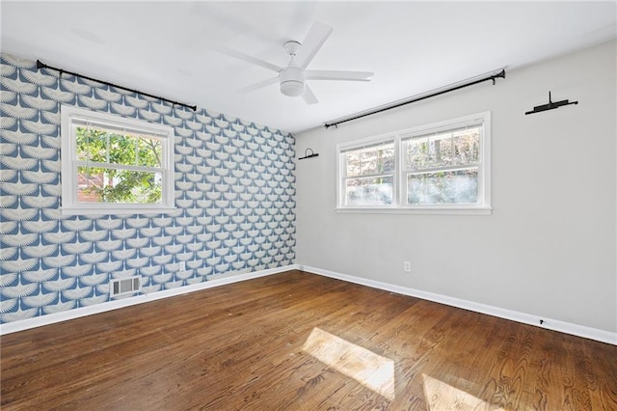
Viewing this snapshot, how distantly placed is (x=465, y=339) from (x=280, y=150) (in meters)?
3.90

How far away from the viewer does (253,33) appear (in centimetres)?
230

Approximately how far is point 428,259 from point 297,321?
1.84 metres

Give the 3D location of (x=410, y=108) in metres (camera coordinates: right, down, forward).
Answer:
(1.35, -1.29, 3.69)

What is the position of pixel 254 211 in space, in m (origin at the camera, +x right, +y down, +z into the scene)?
(-0.92, 0.11, 4.66)

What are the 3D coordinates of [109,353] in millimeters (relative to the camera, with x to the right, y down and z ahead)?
(-1603, 1191, 2234)

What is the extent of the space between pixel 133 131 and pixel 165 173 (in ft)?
2.00

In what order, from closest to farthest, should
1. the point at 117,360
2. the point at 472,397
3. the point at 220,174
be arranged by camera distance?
the point at 472,397 < the point at 117,360 < the point at 220,174

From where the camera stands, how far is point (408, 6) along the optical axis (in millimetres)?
2004

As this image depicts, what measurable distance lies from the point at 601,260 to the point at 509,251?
658 mm

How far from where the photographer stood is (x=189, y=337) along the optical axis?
2521 millimetres

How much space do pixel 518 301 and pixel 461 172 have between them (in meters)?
1.49

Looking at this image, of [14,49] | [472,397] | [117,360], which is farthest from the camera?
[14,49]

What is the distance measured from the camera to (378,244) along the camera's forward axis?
4.04 metres

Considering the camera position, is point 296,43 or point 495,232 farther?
point 495,232

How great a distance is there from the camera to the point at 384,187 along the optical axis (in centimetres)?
407

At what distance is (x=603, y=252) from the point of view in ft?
7.93

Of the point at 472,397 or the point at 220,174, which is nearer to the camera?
the point at 472,397

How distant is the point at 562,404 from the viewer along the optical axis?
1.63 meters

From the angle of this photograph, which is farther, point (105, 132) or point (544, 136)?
point (105, 132)

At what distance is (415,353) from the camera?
2.21m

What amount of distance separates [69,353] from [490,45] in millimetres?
4395

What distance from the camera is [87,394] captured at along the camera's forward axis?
175 cm
